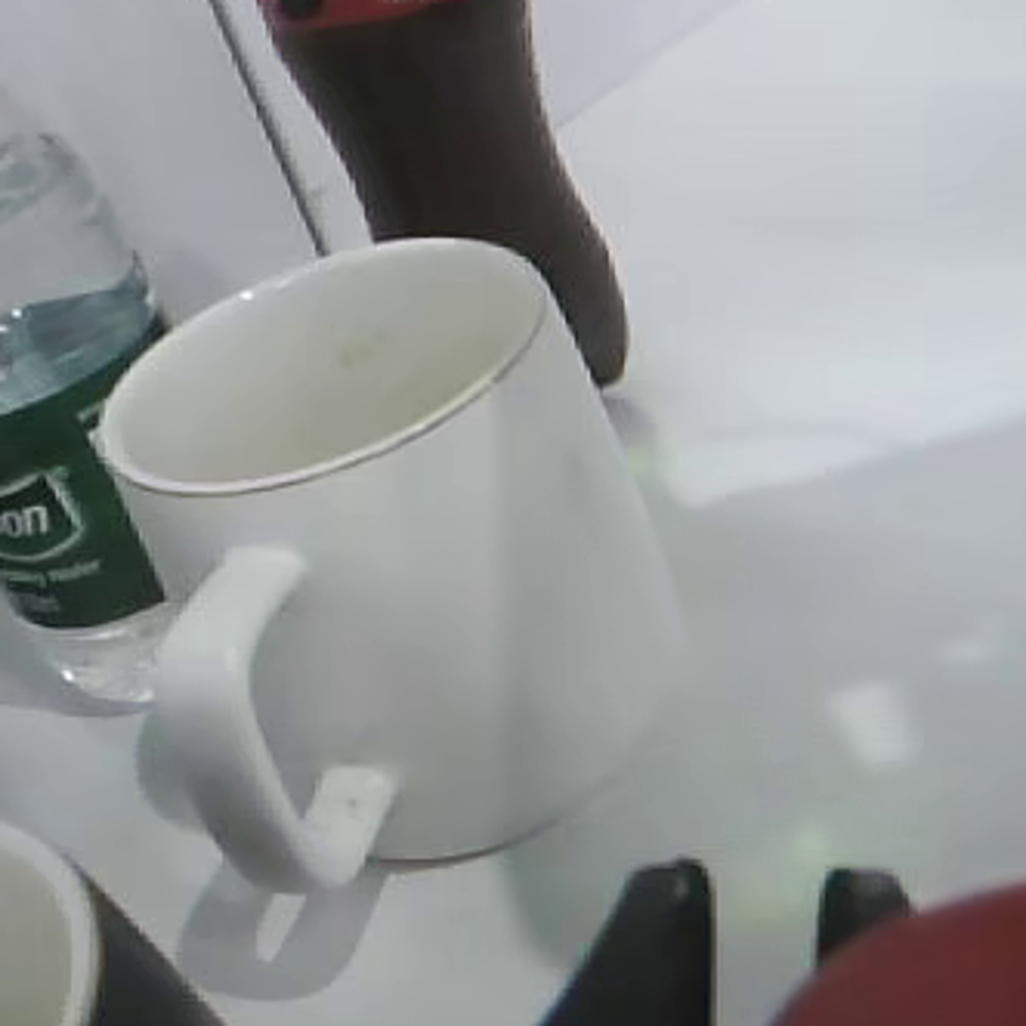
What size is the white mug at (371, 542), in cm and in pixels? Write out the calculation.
True span ~ 11.3 cm
Opposite edges: (276, 279), (484, 851)
Span in the image = sqrt((484 - 276)**2 + (851 - 279)**2) = 609 px
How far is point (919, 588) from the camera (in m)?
0.303
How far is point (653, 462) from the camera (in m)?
0.360
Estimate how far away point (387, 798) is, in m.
0.256
